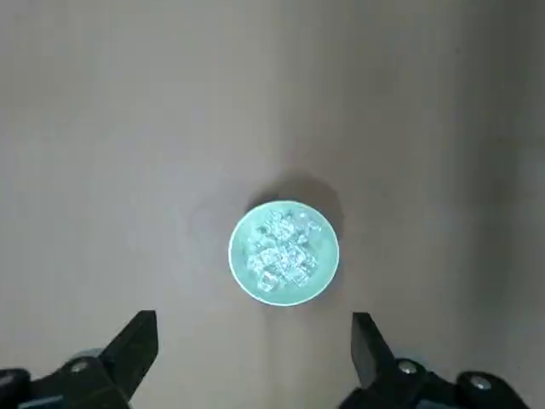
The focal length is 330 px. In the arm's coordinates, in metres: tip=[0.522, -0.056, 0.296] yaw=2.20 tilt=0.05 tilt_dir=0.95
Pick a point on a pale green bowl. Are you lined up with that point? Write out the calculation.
Pale green bowl: at (324, 243)
Spot straight below the gripper: (267, 213)
Gap right in the image ~ 0.073 m
Gap up in the image ~ -0.039 m
Image right, in the arm's axes = (cos(yaw), sin(yaw)) = (cos(2.20), sin(2.20)) = (-0.589, 0.808)
Image up, in the arm's axes = (-sin(yaw), cos(yaw)) = (-0.808, -0.589)
Move = gap right * image right + gap up * image up = 0.073 * (-0.589, 0.808) + (-0.039) * (-0.808, -0.589) = (-0.011, 0.082) m
New position = tip + move = (0.522, -0.056) + (-0.011, 0.082) = (0.511, 0.026) m
Length of the move = sqrt((-0.011)**2 + 0.082**2) = 0.083 m
Lined up (within 0.02 m)? 0.083 >= 0.02, so no
